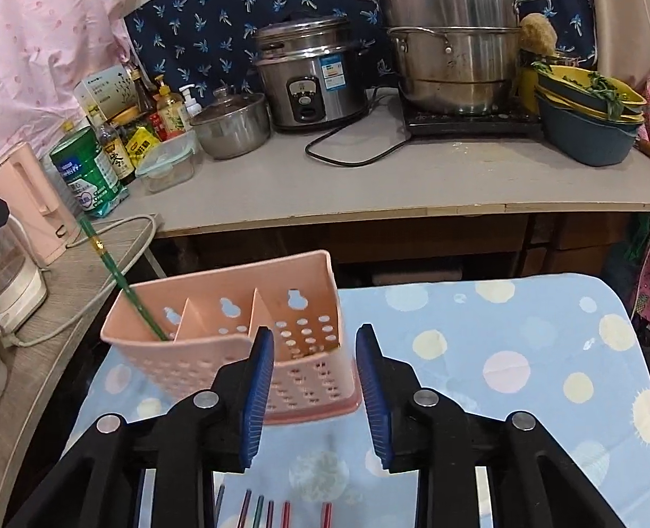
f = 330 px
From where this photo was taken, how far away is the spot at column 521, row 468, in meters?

0.051 meters.

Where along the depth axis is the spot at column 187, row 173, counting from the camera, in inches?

25.9 inches.

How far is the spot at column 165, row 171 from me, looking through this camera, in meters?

0.626 meters.

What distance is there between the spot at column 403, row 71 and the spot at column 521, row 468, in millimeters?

662 millimeters.

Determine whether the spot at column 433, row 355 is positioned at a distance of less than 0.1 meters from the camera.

No.

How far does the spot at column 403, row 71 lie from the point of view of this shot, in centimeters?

55.2 centimeters.

